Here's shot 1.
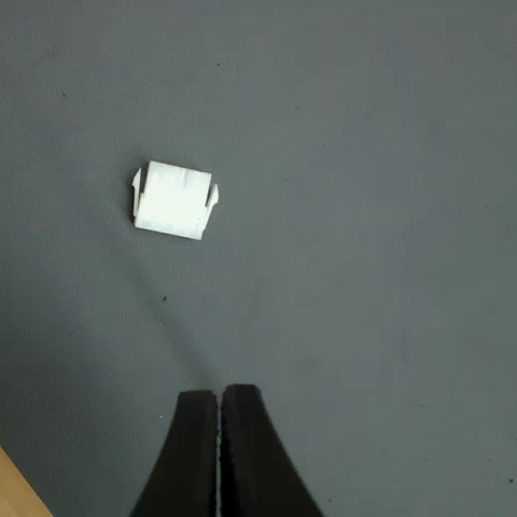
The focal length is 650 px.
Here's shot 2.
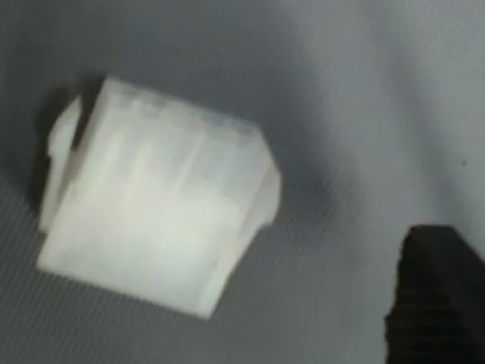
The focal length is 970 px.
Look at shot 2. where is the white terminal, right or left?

left

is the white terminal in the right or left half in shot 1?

left

